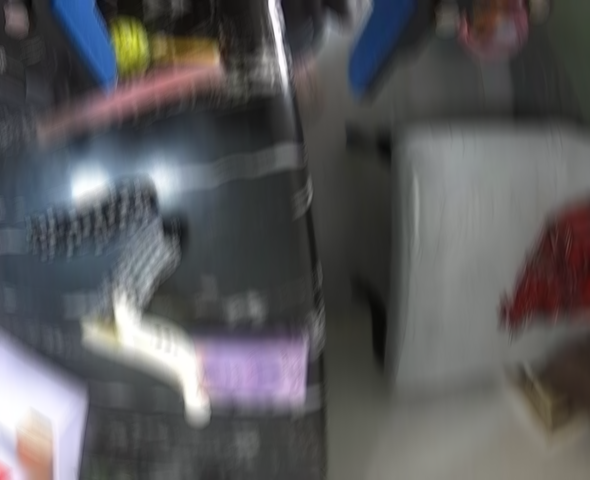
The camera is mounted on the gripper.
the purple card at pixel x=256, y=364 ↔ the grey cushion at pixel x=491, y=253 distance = 46.8 centimeters
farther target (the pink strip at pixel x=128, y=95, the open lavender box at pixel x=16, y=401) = The open lavender box
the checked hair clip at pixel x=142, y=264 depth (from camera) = 19.2 centimeters
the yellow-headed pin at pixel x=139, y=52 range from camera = 15.8 centimeters
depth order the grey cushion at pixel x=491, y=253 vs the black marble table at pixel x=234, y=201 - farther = The grey cushion
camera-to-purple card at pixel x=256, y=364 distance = 22.7 centimeters
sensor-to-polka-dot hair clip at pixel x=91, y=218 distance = 20.2 centimeters
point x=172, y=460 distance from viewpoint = 29.3 centimeters
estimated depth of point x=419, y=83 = 85.9 centimeters
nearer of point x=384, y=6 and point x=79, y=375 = Point x=384, y=6
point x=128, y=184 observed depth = 20.0 centimeters
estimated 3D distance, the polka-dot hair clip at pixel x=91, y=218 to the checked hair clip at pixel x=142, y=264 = 5.2 centimeters
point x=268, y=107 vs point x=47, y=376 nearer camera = Point x=268, y=107
